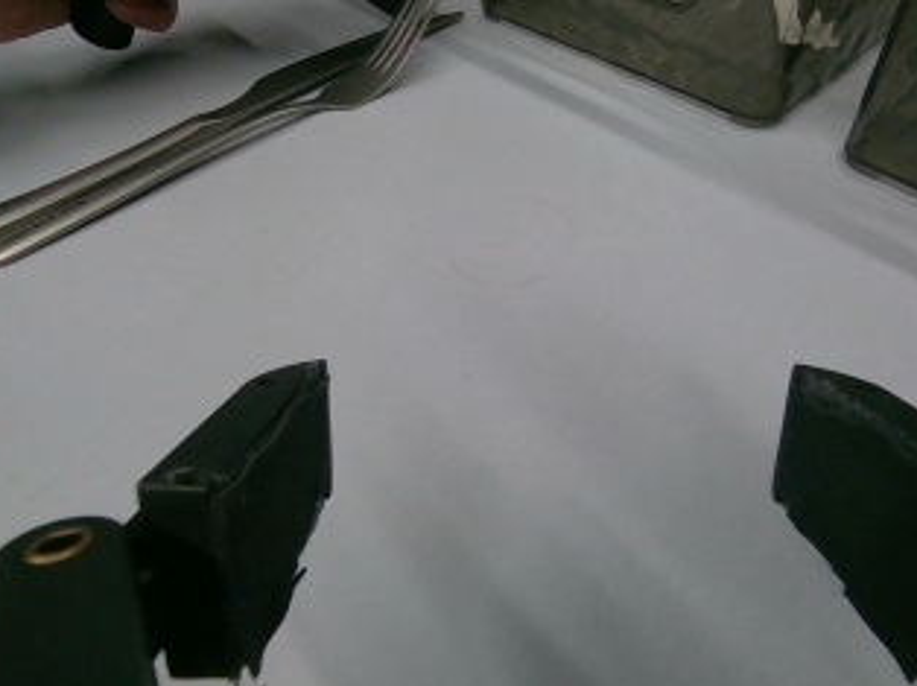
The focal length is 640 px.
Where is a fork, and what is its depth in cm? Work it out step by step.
Location: (363, 83)
Edges: (6, 265), (422, 33)
Size in pixels = sqrt((422 - 6)^2 + (265 - 33)^2) = 476 px
Real size ≈ 18.4 cm
Depth = focal length * real size / size in pixels = 640 * 18.4 / 476 = 24.7 cm
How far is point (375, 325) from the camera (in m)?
0.180
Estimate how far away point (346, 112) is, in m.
0.251
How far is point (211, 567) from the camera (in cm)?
6.3
